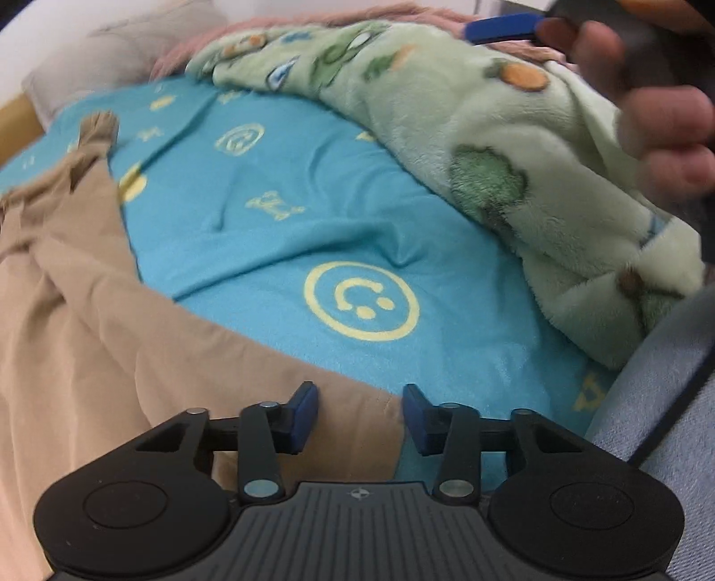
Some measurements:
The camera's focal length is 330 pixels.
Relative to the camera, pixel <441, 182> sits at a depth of 11.3 inches.
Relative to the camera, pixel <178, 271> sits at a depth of 7.4 inches.
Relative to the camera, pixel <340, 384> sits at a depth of 5.5 inches.
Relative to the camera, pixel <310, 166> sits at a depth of 12.5 inches.
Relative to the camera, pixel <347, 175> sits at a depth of 12.0 inches.
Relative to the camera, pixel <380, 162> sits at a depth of 12.4 inches.
